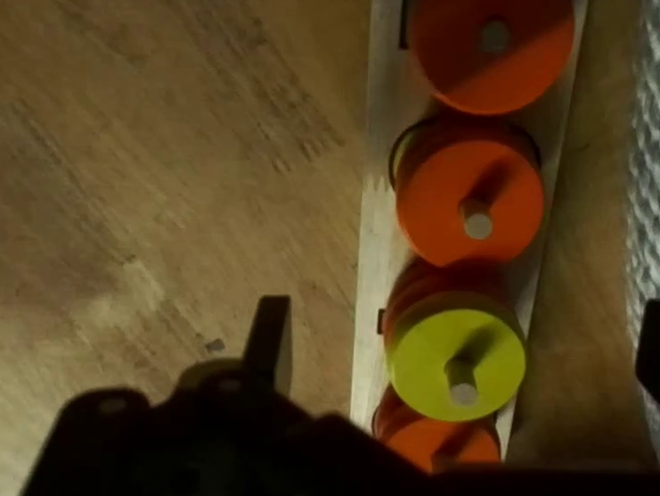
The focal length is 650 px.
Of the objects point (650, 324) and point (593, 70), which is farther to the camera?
point (593, 70)

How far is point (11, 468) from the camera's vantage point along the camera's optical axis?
24.3 centimetres

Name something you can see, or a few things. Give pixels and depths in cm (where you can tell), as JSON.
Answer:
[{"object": "yellow ring", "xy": [427, 356]}, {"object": "wooden peg board", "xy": [380, 114], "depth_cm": 17.6}]

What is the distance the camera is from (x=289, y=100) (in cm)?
18.2

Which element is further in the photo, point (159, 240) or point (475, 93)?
point (159, 240)

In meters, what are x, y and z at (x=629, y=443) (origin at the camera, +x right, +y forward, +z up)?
(0.106, 0.231, -0.070)

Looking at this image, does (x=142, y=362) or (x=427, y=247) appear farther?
(x=142, y=362)

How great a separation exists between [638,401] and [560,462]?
0.04 metres

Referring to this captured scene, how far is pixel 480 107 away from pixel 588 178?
2.30 inches

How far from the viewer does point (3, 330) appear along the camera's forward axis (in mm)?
218

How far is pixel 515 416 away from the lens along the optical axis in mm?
228

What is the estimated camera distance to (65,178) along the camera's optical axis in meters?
0.20

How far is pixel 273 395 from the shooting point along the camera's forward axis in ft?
0.37

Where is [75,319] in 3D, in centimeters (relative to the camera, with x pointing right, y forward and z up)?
(-8.3, 21.5, -2.3)

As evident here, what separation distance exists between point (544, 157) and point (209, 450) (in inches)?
4.57

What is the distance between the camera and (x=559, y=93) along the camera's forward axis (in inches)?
6.58

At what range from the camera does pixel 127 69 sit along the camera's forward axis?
0.18m

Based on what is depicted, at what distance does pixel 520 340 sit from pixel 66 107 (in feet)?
0.46
